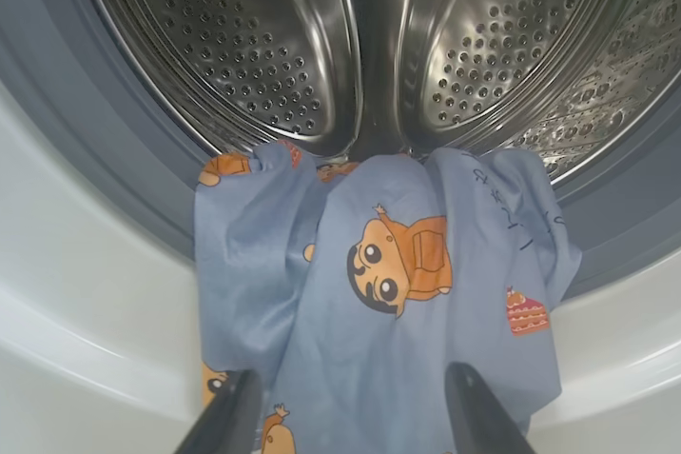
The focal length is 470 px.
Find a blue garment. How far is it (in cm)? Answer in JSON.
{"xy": [431, 280], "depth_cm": 17.9}
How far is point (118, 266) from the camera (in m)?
0.19
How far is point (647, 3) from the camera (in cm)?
39.7
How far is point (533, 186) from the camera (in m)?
0.22
